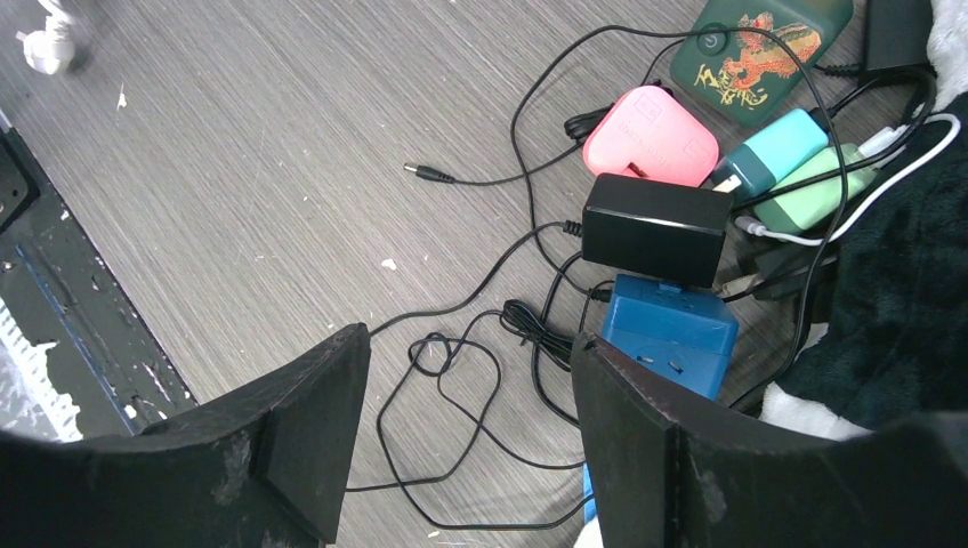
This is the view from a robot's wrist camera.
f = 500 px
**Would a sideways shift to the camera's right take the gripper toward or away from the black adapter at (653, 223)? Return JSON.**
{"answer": "toward"}

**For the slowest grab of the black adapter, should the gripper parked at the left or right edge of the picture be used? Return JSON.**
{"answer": "left"}

